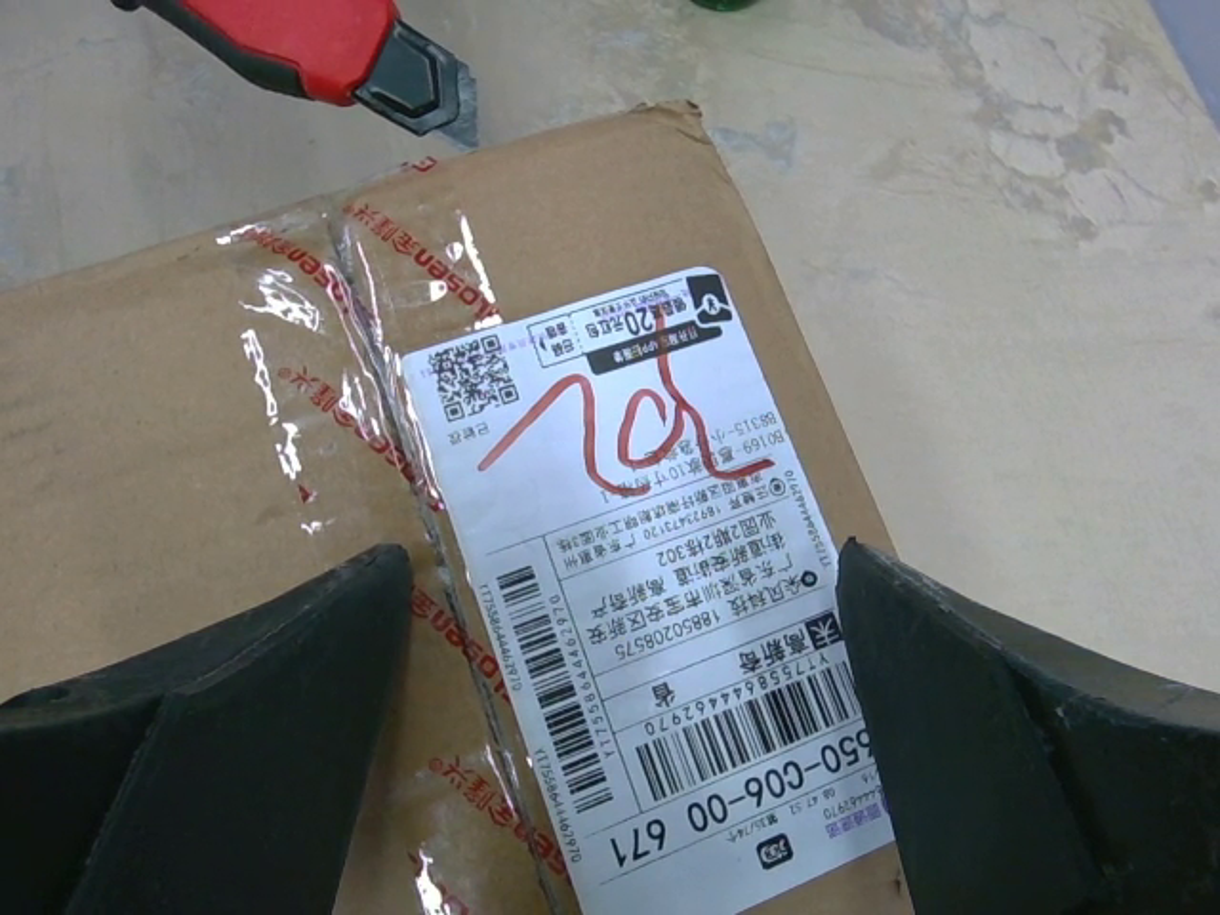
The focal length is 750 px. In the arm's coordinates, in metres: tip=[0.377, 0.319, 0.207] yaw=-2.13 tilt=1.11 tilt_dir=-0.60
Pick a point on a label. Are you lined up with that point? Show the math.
Label: at (630, 496)
Going straight down, the gripper lands at: (615, 562)
Error right in the image ≈ 0.003 m
Error up in the image ≈ 0.015 m
Image right, in the arm's axes = (cos(yaw), sin(yaw)) = (cos(-2.13), sin(-2.13)) = (-0.531, -0.848)
Image up, in the arm's axes = (-sin(yaw), cos(yaw)) = (0.848, -0.531)
Move = error right × image right + error up × image up = 0.003 × (-0.531, -0.848) + 0.015 × (0.848, -0.531) = (0.011, -0.011) m
New position = tip + move = (0.377, 0.319) + (0.011, -0.011) = (0.388, 0.308) m
Length of the move = √(0.011² + (-0.011)²) = 0.016 m
Lined up (within 0.02 m)? 0.016 < 0.02, so yes
